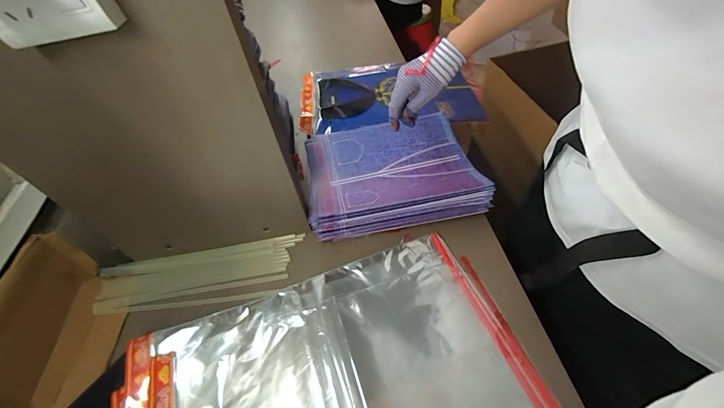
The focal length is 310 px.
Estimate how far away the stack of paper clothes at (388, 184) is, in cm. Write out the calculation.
Endpoints: (309, 219), (494, 184)
Actual span ~ 34.0 cm
Span in pixels = sqrt((494 - 309)**2 + (219 - 184)**2) = 188 px
Depth = focal length * actual span / span in pixels = 310 * 34.0 / 188 = 56.1 cm
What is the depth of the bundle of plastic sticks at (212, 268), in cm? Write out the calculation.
Endpoints: (96, 296), (289, 261)
Actual span ~ 31.1 cm
Span in pixels = sqrt((289 - 96)**2 + (296 - 261)**2) = 196 px
Depth = focal length * actual span / span in pixels = 310 * 31.1 / 196 = 49.2 cm
